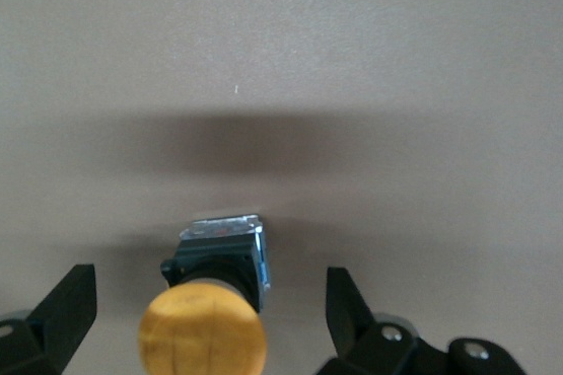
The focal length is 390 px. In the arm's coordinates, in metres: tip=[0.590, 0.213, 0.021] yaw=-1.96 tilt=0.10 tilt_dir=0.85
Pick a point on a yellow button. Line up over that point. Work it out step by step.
Yellow button: at (204, 335)
Where the gripper would land: (215, 277)
Error right in the image: about 0.004 m
Error up in the image: about 0.005 m, ignoring height (the point only appears below the landing spot because of the viewpoint)
Image right, in the arm's axes = (cos(yaw), sin(yaw)) = (cos(-1.96), sin(-1.96)) = (-0.379, -0.925)
Image up, in the arm's axes = (-sin(yaw), cos(yaw)) = (0.925, -0.379)
Move = error right * image right + error up * image up = 0.004 * (-0.379, -0.925) + 0.005 * (0.925, -0.379) = (0.003, -0.006) m
Goal = tip + move = (0.590, 0.213) + (0.003, -0.006) = (0.593, 0.207) m
Distance to move = sqrt(0.003^2 + (-0.006)^2) = 0.007 m
Lined up to begin with (within 0.02 m)? 0.007 < 0.02, so yes
